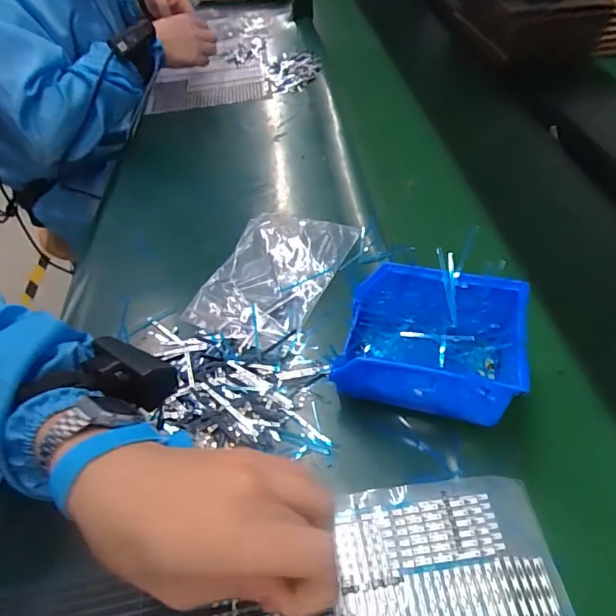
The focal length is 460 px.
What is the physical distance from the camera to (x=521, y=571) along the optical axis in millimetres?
289

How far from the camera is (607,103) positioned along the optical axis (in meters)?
0.81

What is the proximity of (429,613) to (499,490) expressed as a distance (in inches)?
3.83

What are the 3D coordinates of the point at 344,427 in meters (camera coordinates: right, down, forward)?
(0.030, 0.098, 0.375)

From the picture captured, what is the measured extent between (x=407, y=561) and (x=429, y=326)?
18.7 centimetres

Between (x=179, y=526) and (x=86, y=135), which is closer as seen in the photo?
(x=179, y=526)

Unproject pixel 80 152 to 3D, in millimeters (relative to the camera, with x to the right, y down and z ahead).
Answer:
(-353, -242, 710)

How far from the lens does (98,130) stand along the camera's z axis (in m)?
0.70

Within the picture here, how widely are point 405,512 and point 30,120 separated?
0.68 metres

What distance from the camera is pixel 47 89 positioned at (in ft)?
2.12

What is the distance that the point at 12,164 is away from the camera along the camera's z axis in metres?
0.82

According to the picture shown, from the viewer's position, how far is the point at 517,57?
87.6cm

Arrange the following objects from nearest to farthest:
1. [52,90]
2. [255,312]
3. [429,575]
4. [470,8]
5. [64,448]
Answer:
[64,448] → [429,575] → [255,312] → [52,90] → [470,8]

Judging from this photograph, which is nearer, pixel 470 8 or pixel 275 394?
pixel 275 394

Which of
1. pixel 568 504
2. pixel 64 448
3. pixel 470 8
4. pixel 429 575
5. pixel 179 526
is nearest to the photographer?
pixel 179 526

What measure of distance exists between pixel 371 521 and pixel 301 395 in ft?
0.39

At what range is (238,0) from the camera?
1215 mm

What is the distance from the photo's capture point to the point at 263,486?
220 mm

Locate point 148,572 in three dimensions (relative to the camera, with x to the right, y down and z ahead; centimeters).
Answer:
(-7.3, 12.1, 20.9)

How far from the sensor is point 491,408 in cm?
33.8

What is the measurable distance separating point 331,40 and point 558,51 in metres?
0.48

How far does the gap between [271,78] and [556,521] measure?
32.55 inches

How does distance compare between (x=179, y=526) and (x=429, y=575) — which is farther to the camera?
(x=429, y=575)
